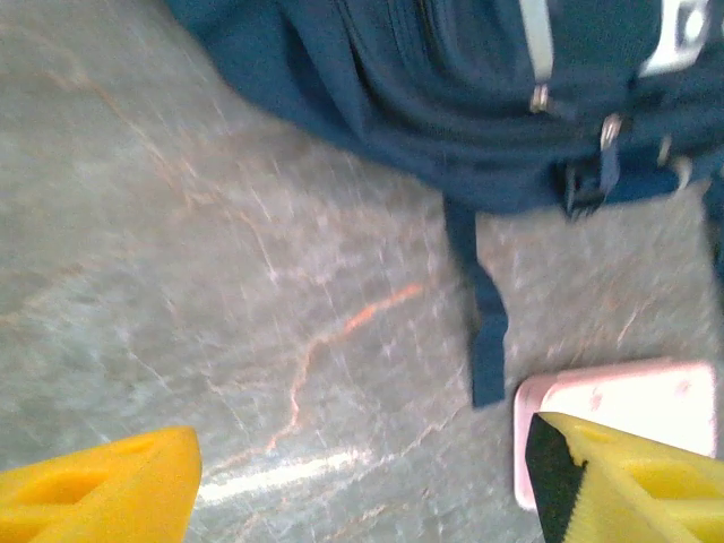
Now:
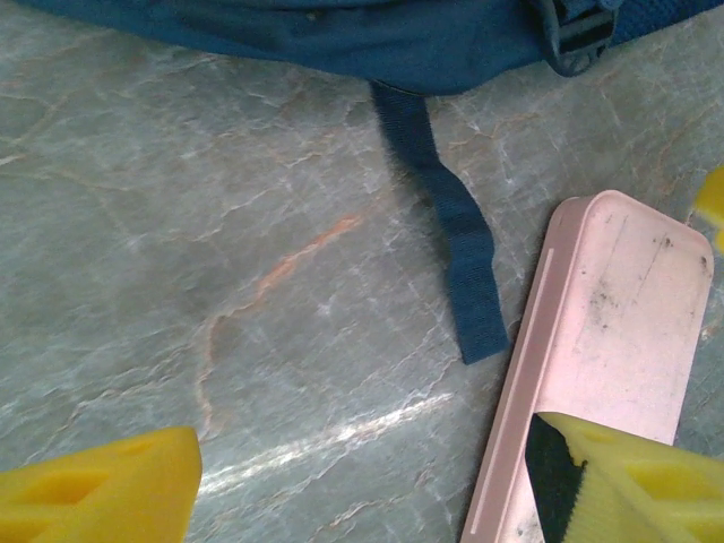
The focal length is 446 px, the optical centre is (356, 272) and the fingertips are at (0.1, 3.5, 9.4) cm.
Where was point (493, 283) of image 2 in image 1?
[502, 350]
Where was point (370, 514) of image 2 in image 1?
[388, 515]
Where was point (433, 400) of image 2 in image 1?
[444, 433]
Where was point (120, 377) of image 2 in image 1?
[242, 373]
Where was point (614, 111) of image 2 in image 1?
[587, 247]
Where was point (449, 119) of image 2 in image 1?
[487, 231]
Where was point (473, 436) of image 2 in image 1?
[467, 466]
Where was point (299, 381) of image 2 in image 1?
[360, 400]
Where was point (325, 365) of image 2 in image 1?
[379, 392]
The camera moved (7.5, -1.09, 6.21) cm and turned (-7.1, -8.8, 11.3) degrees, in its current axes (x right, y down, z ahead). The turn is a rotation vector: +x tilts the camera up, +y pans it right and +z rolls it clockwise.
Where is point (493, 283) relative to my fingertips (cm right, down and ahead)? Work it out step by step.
In image 1: (502, 350)
Lens distortion: small
Without the rotation = (502, 350) rotated by (7.1, 8.8, -11.3) degrees = (588, 259)
Parallax in x = 588 − 493 = 95 px
Pixels from centre = 588 − 356 = 232 px
Depth = (focal length × move right − pixels from centre × move ahead) ÷ parallax = (446 × 7.5 − 232 × 6.21) ÷ 95 = (3345 − 1440.72) ÷ 95 = 1904.28 ÷ 95 = 20.0 cm
Right of the camera = (x − centre x) × depth ÷ focal length = (493 − 356) × 20.0 ÷ 446 = 6.1 cm
Down from the camera = (y − centre y) × depth ÷ focal length = (283 − 272) × 20.0 ÷ 446 = 0.5 cm
From the fingertips = (right, down, depth) − fingertips = (6.1, 0.5, 20.0) − (0.1, 3.5, 9.4) = (6.0, -3.0, 10.6) cm
Between the fingers? no
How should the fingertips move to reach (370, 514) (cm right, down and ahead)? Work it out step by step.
In image 1: (388, 515)
Lens distortion: small
Without the rotation = (388, 515) rotated by (7.1, 8.8, -11.3) degrees = (495, 437)
Parallax in x = 495 − 370 = 125 px
Pixels from centre = 495 − 356 = 139 px
Depth = (focal length × move right − pixels from centre × move ahead) ÷ parallax = (446 × 7.5 − 139 × 6.21) ÷ 125 = (3345 − 863.19) ÷ 125 = 2481.81 ÷ 125 = 19.9 cm
Right of the camera = (x − centre x) × depth ÷ focal length = (370 − 356) × 19.9 ÷ 446 = 0.6 cm
Down from the camera = (y − centre y) × depth ÷ focal length = (514 − 272) × 19.9 ÷ 446 = 10.8 cm
From the fingertips = (right, down, depth) − fingertips = (0.6, 10.8, 19.9) − (0.1, 3.5, 9.4) = (0.5, 7.3, 10.5) cm
Between the fingers? no
